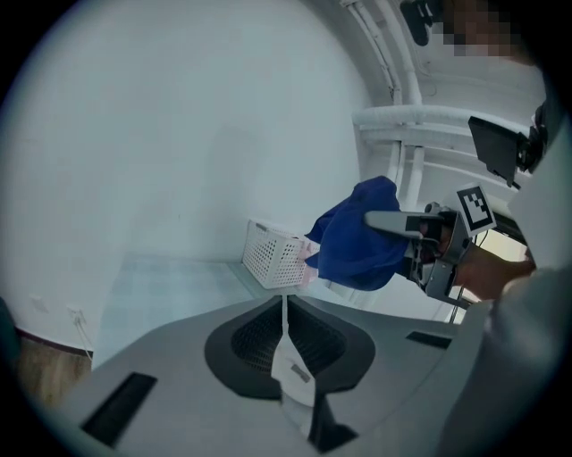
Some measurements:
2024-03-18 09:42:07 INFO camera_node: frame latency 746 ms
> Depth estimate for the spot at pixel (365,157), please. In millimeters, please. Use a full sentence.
Relative to the camera, the spot at pixel (365,157) sits at a depth of 1119 millimeters.
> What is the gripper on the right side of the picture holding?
A dark blue cloth
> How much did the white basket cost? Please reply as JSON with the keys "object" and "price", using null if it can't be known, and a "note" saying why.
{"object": "white basket", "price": null, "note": "The price can't be told from the photo."}
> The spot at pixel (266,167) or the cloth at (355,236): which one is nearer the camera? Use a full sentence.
Checking the spot at pixel (266,167) against the cloth at (355,236), the one with less depth is the cloth at (355,236).
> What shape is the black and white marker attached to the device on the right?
The marker is square.
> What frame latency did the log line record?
746 ms
